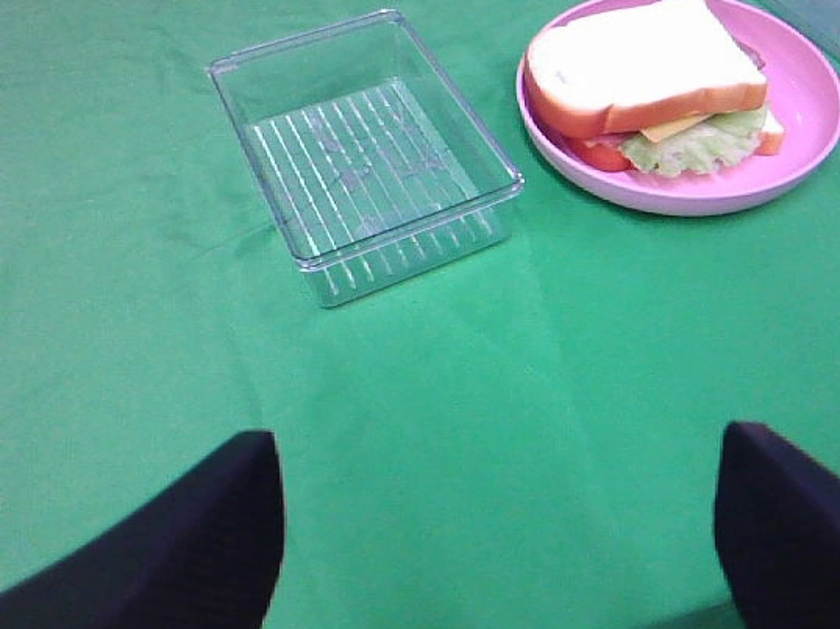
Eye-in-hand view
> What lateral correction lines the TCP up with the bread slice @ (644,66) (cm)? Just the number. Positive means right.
9.6
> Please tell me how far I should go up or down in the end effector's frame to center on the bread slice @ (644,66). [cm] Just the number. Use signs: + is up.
2.6
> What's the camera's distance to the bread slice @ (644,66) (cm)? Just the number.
47.4
